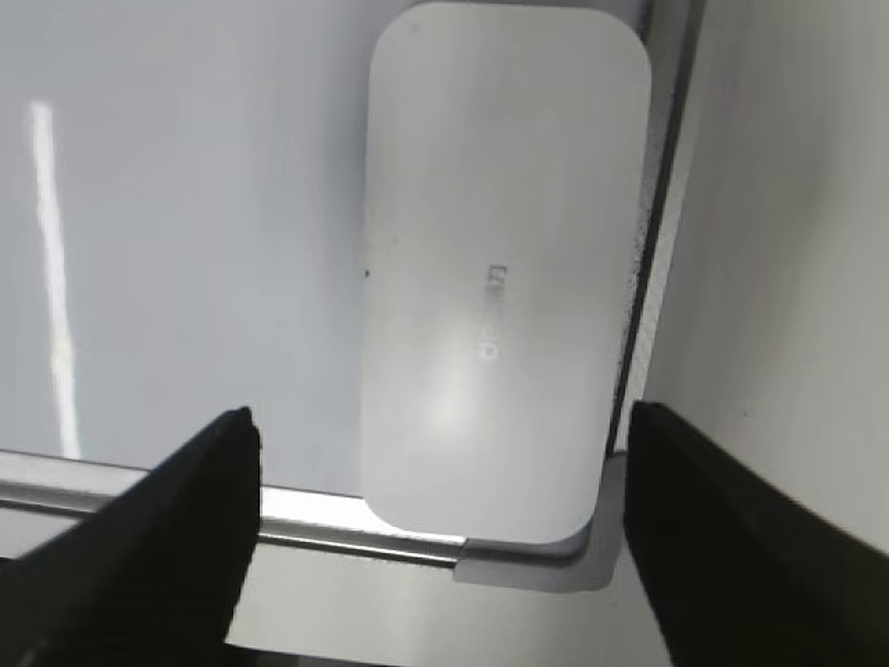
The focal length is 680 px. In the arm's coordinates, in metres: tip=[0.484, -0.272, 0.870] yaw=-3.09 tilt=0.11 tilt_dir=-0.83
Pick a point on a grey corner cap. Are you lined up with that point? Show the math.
Grey corner cap: at (575, 563)
Where the gripper would land: (451, 341)
Gap right in the image ≈ 0.036 m
Gap up in the image ≈ -0.075 m
Image right, in the arm's axes = (cos(yaw), sin(yaw)) = (cos(-3.09), sin(-3.09)) = (-0.999, -0.052)
Image up, in the arm's axes = (-sin(yaw), cos(yaw)) = (0.052, -0.999)
Move = gap right × image right + gap up × image up = 0.036 × (-0.999, -0.052) + (-0.075) × (0.052, -0.999) = (-0.040, 0.073) m
Target = tip + move = (0.484, -0.272) + (-0.040, 0.073) = (0.444, -0.199) m
Length of the move = √((-0.040)² + 0.073²) = 0.083 m
Lined up (within 0.02 m)? 0.083 ≥ 0.02, so no
